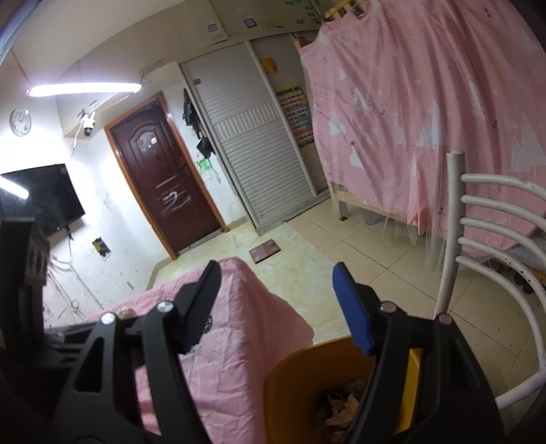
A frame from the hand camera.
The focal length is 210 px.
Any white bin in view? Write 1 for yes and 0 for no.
0
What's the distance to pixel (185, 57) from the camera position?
4.9 feet.
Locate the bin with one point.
(293, 386)
